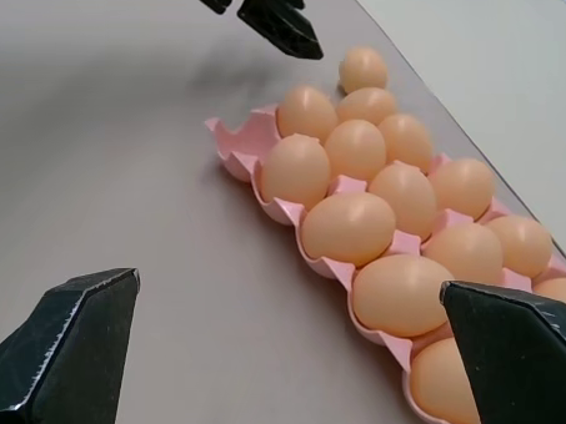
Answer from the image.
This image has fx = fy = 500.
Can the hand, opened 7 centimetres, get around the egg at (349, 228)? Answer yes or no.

yes

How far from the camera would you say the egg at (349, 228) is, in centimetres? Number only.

25.8

